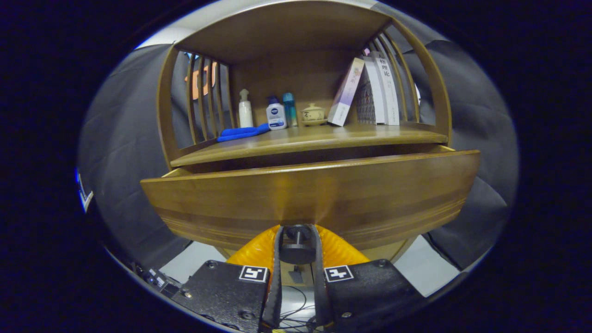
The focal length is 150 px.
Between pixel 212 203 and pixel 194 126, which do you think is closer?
pixel 212 203

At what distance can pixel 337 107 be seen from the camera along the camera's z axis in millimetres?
330

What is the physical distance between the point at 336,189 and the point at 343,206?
0.02 meters

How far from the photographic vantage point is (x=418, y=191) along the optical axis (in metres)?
0.13

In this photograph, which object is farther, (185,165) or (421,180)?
(185,165)

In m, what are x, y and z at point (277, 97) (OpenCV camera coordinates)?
(-0.082, -0.298, 0.483)

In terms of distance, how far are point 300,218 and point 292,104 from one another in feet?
1.46

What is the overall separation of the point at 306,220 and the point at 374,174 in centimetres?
8.5

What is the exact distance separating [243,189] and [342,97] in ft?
1.07

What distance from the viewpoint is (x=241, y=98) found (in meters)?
0.47

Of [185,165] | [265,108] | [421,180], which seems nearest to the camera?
[421,180]

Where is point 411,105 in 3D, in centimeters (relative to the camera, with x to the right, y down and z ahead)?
(25.9, -16.8, 24.0)

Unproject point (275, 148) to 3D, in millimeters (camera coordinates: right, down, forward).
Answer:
(-32, -29, 187)

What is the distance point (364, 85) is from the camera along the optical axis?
0.34 meters

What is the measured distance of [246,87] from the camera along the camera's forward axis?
18.46 inches

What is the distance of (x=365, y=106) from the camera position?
37.9cm

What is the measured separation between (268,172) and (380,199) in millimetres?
114

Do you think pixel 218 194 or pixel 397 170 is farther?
pixel 218 194

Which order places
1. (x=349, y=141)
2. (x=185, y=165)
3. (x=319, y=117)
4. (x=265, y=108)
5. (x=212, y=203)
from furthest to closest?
(x=265, y=108)
(x=319, y=117)
(x=185, y=165)
(x=349, y=141)
(x=212, y=203)

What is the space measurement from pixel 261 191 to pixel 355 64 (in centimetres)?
40.3

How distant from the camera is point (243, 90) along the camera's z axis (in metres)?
0.45

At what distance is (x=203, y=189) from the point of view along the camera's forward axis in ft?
0.46

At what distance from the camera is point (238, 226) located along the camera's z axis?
157mm
